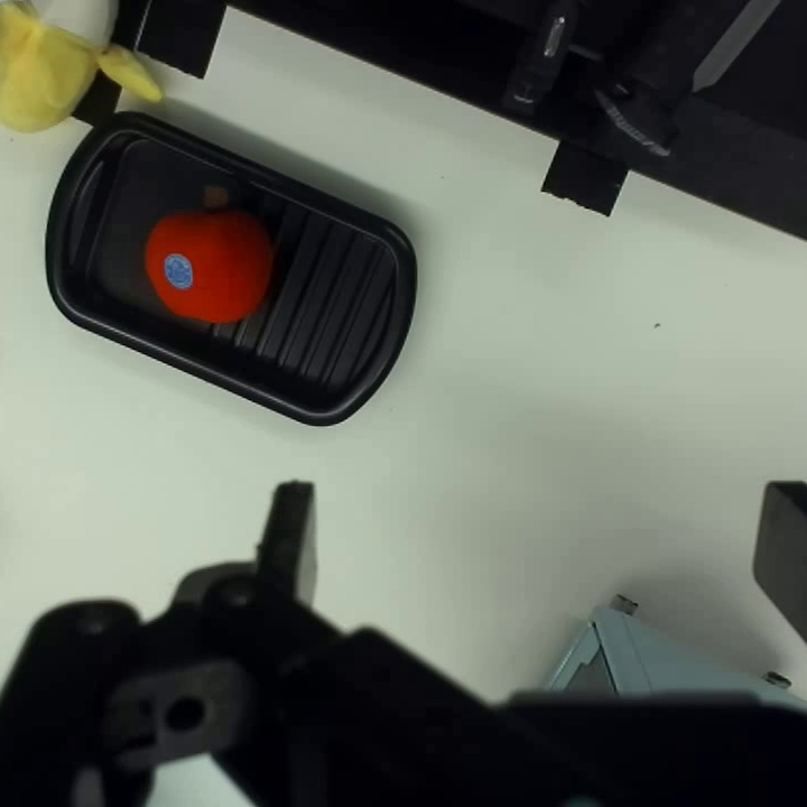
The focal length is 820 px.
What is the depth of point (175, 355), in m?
0.578
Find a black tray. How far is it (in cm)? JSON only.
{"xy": [305, 356], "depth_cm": 59.0}
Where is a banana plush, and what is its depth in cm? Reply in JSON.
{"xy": [50, 48], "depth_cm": 51.6}
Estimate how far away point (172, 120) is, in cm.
56.1
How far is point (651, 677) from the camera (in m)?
0.524
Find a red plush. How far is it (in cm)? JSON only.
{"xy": [210, 248], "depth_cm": 50.7}
